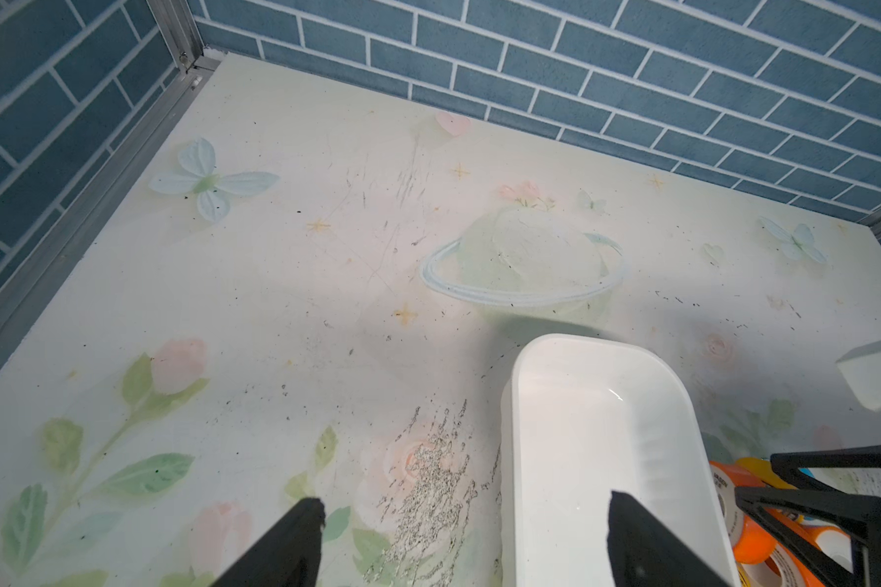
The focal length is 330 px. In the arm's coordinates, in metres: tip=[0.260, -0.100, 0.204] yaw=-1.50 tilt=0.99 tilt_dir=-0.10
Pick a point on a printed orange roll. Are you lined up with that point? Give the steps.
Printed orange roll: pixel (752, 542)
Spot straight below the gripper: (402, 502)
Gap right in the image ≈ 0.260 m
Gap up in the image ≈ -0.026 m
Image right, in the arm's axes = (cos(yaw), sin(yaw)) = (cos(-1.50), sin(-1.50)) = (0.071, -0.997)
Image up, in the arm's axes = (-sin(yaw), cos(yaw)) = (0.997, 0.071)
Move = gap right × image right + gap up × image up = 0.260 × (0.071, -0.997) + (-0.026) × (0.997, 0.071) = (-0.007, -0.261) m
Target = tip + move = (0.260, -0.100) + (-0.007, -0.261) = (0.253, -0.361) m
Distance to move = √((-0.007)² + (-0.261)²) = 0.261 m
Lined up (within 0.02 m)? 0.261 ≥ 0.02, so no
